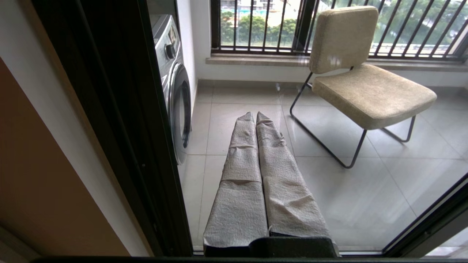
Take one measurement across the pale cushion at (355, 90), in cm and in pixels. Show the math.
True span ≈ 58.6 cm
Opposite edges: (320, 76), (413, 115)
Apparent span = sqrt((413 - 320)^2 + (115 - 76)^2) = 101 px
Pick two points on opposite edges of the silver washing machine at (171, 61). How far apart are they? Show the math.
True span ≈ 61.4 cm
Opposite edges: (162, 14), (187, 146)
Apparent span = sqrt((187 - 162)^2 + (146 - 14)^2) = 134 px
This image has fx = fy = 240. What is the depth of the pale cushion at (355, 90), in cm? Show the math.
Depth = focal length * true span / apparent span = 240 * 58.6 / 101 = 139.2 cm
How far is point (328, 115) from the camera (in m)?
1.849
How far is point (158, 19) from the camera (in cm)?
98.2
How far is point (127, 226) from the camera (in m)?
0.609
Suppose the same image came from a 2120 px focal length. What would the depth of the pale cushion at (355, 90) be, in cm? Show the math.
Depth = focal length * true span / apparent span = 2120 * 58.6 / 101 = 1230.0 cm
